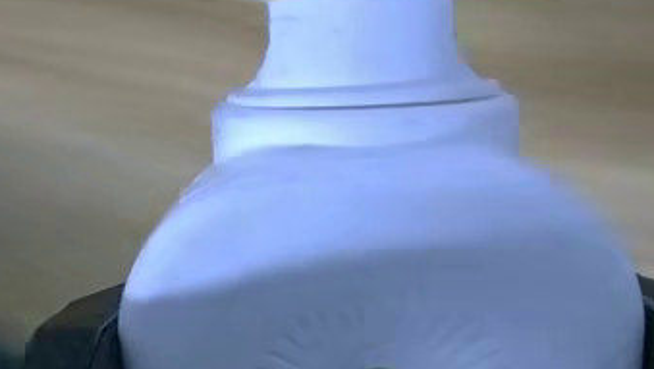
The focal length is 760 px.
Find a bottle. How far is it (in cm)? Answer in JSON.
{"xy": [382, 323], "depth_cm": 7.8}
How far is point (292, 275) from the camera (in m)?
0.076
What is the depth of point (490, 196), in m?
0.077
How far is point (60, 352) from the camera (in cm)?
7.7
